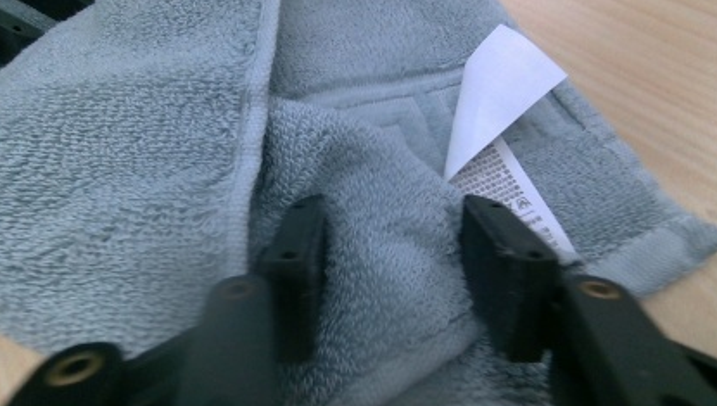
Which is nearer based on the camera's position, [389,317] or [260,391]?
[260,391]

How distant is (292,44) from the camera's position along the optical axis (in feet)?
0.484

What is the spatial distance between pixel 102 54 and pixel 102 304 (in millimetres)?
76

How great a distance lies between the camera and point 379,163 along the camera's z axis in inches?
4.11

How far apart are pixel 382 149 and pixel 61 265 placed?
85 millimetres

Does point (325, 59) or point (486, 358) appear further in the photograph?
point (325, 59)

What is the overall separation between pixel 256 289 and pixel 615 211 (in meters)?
0.089

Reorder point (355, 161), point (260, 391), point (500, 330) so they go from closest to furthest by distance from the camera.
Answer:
point (260, 391) → point (500, 330) → point (355, 161)

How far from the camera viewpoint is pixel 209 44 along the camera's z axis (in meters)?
0.115

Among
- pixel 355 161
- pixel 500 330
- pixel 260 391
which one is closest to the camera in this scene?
pixel 260 391

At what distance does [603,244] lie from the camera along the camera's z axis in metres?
0.093

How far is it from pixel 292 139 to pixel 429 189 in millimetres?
39

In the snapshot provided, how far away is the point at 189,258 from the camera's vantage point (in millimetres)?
90

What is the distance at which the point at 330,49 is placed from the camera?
14.6cm

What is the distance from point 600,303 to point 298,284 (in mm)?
53

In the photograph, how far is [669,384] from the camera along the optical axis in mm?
48

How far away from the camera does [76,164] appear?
9.5cm

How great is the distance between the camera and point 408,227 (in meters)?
0.096

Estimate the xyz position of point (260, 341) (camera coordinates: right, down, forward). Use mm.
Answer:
(-15, 21, 57)

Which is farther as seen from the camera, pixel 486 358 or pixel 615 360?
pixel 486 358

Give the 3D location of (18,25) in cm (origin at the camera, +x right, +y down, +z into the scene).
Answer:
(-15.4, -8.1, 17.0)

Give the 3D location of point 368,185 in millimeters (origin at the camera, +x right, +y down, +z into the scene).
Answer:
(3, -5, 101)

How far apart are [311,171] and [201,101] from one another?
0.037m
